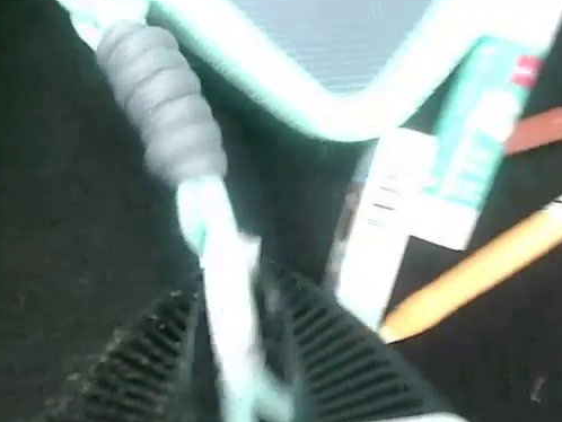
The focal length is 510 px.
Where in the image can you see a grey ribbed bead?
(159, 99)

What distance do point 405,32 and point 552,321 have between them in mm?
114

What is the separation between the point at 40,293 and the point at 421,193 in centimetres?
11.6

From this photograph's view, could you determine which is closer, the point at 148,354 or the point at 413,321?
the point at 148,354

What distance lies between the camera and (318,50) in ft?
0.51

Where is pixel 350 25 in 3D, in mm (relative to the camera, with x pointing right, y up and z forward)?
(21, 56, 156)

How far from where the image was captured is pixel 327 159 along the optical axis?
0.16m

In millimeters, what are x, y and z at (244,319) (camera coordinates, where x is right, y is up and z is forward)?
(-9, -26, 124)

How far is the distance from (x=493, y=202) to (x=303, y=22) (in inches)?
3.44

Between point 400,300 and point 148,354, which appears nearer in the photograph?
point 148,354

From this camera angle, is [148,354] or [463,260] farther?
[463,260]

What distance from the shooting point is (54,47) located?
0.14m

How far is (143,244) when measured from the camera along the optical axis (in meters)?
0.15

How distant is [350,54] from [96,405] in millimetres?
119

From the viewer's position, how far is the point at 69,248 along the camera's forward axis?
0.489 ft

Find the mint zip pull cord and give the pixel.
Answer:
(212, 243)

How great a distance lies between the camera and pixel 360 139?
0.504ft

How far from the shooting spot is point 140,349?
10.0 cm

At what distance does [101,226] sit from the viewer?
150 millimetres
